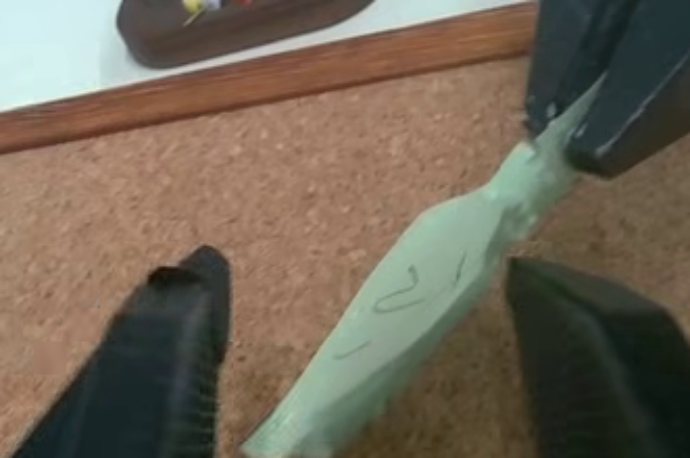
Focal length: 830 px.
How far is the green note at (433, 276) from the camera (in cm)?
11.2
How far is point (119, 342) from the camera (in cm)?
8.9
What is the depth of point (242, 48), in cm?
24.6
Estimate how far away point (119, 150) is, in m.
0.209
